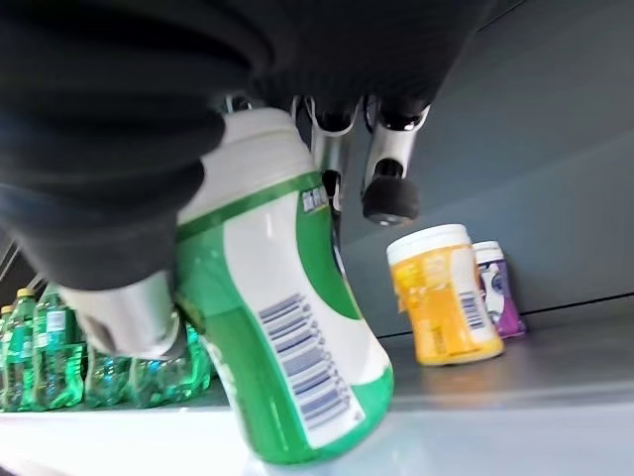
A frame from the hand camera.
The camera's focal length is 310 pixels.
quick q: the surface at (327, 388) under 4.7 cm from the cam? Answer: no
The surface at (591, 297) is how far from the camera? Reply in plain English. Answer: Roughly 28.3 cm from the viewpoint.
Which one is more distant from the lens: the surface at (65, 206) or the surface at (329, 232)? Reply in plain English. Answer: The surface at (329, 232).
